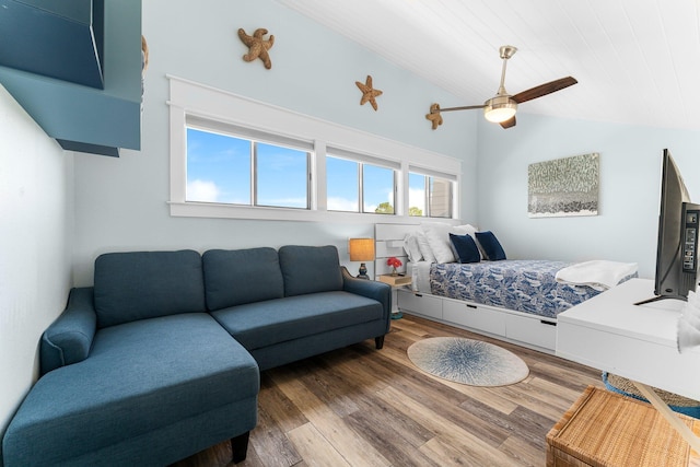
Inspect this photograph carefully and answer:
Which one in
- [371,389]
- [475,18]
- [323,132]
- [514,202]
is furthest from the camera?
[514,202]

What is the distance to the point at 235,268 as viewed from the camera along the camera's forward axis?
7.55 feet

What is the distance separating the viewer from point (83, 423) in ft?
3.01

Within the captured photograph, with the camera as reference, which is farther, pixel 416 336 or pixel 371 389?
pixel 416 336

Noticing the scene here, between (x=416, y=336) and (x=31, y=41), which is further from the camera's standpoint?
(x=416, y=336)

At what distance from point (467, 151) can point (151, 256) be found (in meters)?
4.75

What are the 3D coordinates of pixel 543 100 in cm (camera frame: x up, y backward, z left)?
(174, -367, -251)

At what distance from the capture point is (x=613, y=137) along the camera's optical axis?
3580mm

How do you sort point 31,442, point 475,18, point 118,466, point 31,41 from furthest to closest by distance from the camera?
point 475,18, point 118,466, point 31,442, point 31,41

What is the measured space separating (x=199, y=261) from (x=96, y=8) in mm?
1742

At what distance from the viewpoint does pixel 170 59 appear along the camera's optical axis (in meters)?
2.27

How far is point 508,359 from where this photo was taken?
92.1 inches

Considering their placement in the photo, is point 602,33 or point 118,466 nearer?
point 118,466

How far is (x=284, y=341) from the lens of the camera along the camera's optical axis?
1.94 metres

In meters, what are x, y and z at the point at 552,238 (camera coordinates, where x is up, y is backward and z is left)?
(-0.08, -4.09, -2.94)

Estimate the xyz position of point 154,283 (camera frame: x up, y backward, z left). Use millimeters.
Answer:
(-350, -1960, 1359)

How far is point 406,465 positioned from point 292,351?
3.23 feet

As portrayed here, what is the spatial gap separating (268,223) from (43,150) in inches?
65.8

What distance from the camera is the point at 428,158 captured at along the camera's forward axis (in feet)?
13.9

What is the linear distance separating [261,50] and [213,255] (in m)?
1.96

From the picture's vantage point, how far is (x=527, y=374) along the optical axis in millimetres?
2098

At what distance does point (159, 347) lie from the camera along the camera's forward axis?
1.40 meters

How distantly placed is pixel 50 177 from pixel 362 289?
218 centimetres
